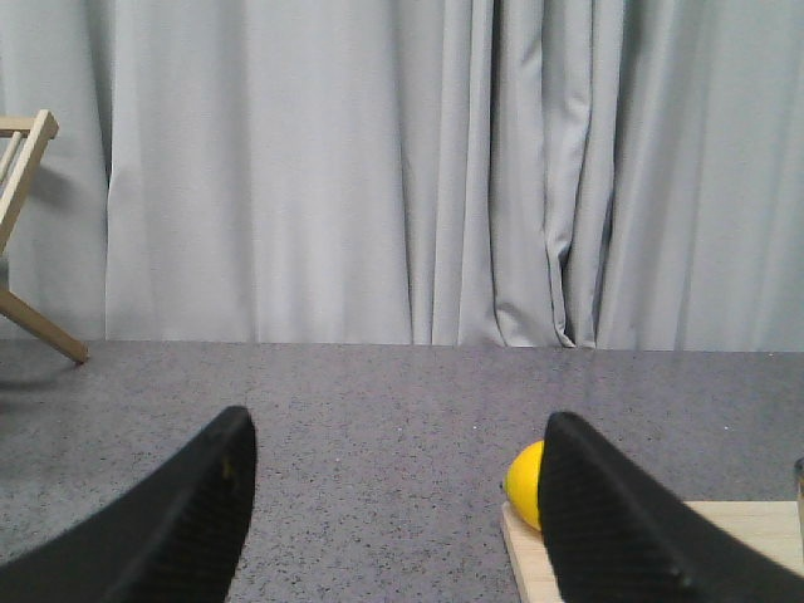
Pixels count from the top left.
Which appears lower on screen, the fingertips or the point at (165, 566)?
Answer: The point at (165, 566) is lower in the photo.
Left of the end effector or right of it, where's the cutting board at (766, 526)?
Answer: My answer: right.
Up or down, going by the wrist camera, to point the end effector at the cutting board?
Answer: Head down to aim at the cutting board.
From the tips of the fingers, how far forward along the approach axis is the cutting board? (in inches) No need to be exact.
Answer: 10 in along the approach axis.
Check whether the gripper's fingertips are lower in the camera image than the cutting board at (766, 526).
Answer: No.
